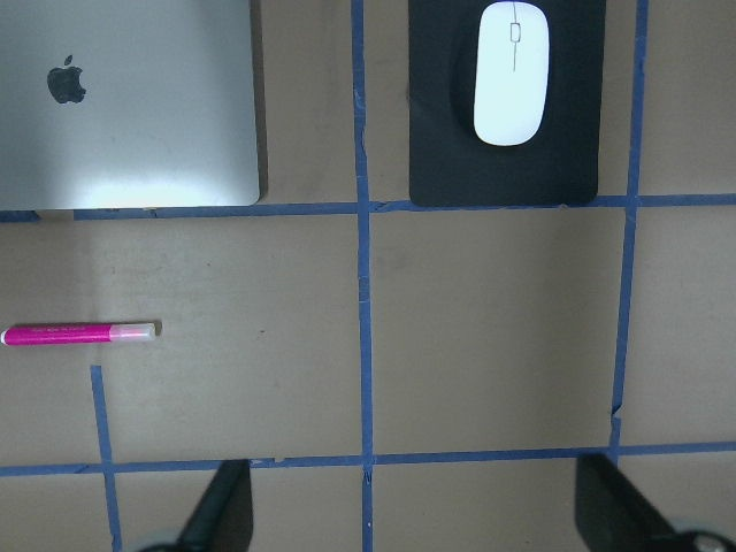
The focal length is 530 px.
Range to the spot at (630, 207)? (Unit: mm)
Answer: 473 millimeters.
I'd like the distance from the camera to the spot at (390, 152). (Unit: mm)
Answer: 458 millimeters.
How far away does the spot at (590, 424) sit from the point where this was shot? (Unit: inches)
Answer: 20.1 inches.
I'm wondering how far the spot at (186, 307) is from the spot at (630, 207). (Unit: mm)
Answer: 406 millimeters.
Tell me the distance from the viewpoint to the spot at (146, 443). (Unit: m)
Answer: 0.499 meters.
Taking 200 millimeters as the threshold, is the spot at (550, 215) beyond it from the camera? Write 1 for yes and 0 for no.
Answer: 1
